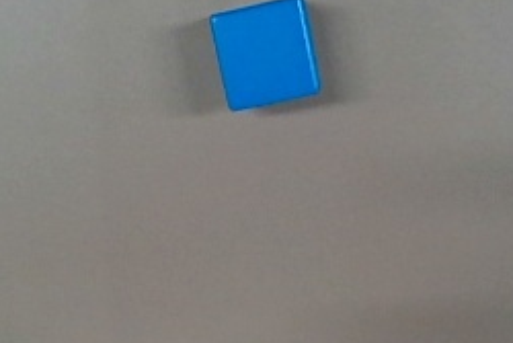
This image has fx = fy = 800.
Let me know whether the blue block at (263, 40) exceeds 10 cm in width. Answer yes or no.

no

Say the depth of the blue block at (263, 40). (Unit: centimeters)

40.6 cm

